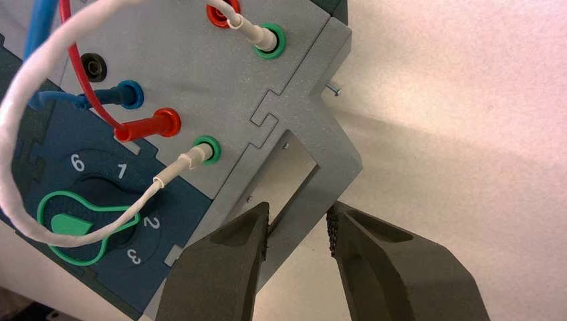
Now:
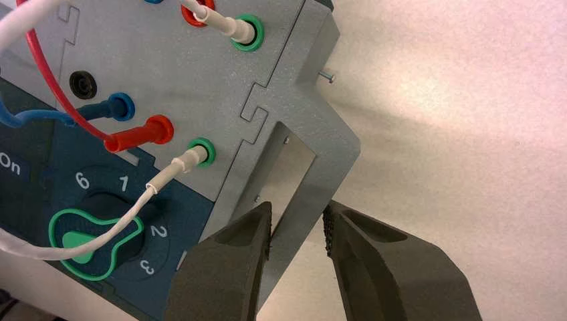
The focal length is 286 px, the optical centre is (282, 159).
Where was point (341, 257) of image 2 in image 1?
on the gripper
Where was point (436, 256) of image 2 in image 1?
on the gripper
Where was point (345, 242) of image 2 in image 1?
on the gripper
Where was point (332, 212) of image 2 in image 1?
on the gripper
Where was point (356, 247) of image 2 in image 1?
on the gripper
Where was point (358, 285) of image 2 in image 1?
on the gripper
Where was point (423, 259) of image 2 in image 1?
on the gripper
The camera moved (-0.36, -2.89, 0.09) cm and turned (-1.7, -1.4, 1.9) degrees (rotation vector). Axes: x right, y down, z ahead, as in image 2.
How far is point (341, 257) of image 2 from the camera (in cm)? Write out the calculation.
Same point in image 1: it moves with the camera, so can't triangulate
Depth by eye: about 11.5 cm
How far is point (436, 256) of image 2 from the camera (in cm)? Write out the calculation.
Same point in image 1: it moves with the camera, so can't triangulate
Depth by eye: about 7.8 cm
